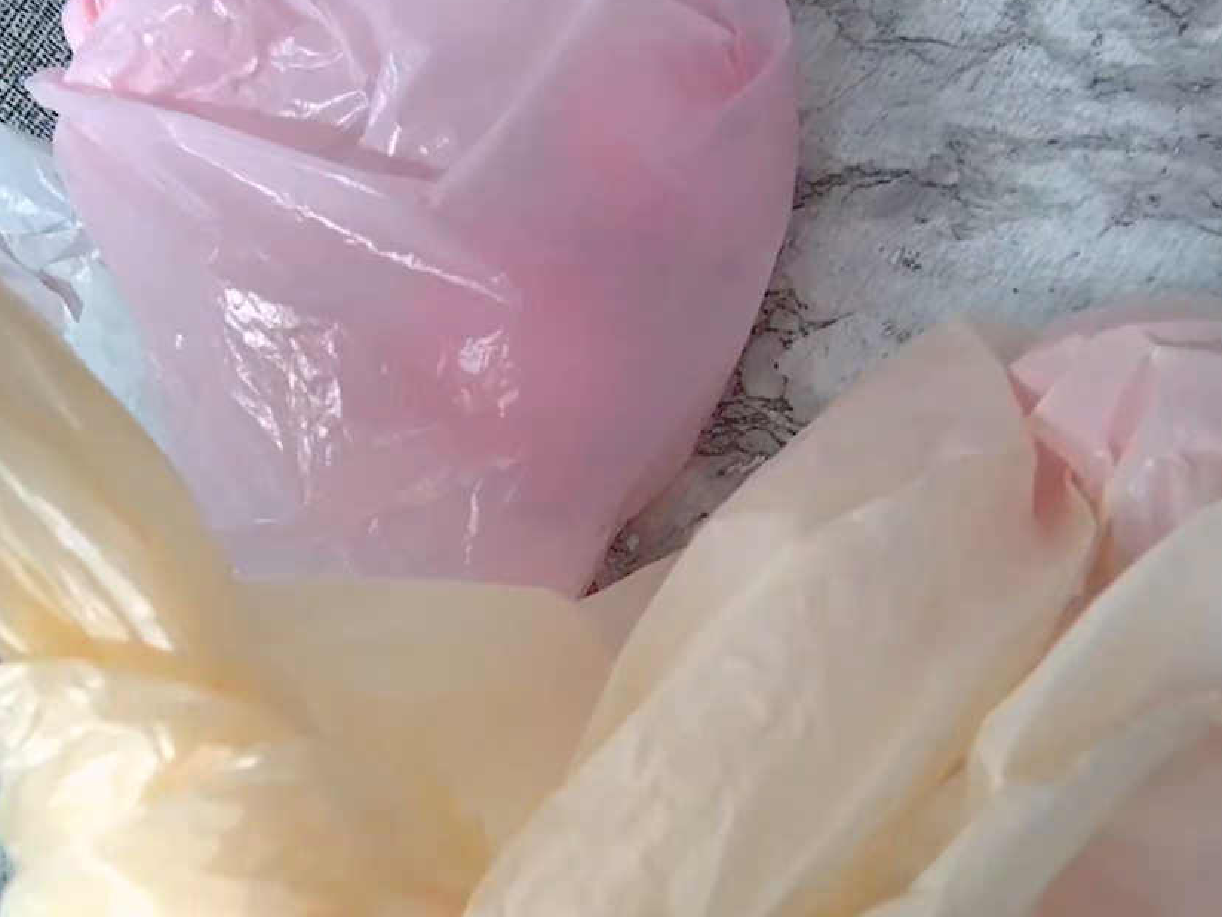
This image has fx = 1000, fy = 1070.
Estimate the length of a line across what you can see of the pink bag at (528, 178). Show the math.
Physical span: about 23.2 cm
Edge pixels: (55, 149), (790, 195)
Apparent span = sqrt((790 - 55)^2 + (195 - 149)^2) = 736 px
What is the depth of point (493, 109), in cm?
26.7
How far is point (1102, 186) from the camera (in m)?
0.30
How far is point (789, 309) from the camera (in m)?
0.34
